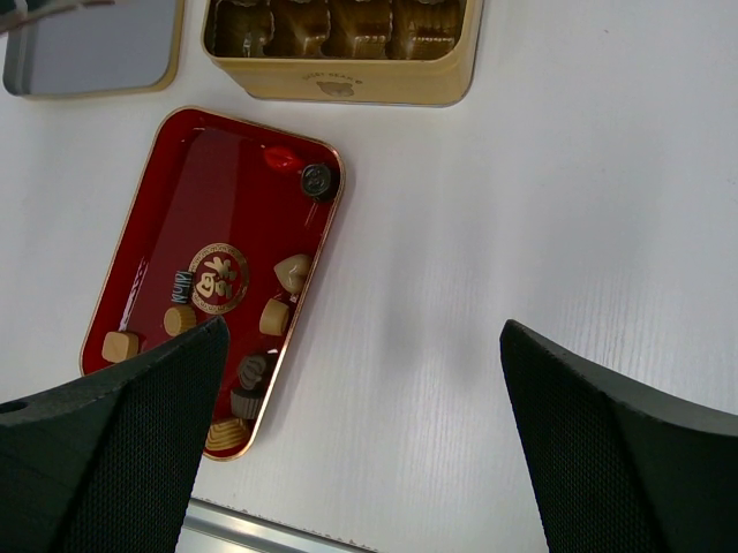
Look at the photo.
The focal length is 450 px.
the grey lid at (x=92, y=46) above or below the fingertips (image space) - above
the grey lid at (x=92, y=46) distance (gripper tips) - 427 mm
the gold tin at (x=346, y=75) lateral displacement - 14 mm to the left
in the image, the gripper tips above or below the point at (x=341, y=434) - above
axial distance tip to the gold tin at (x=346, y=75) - 209 mm
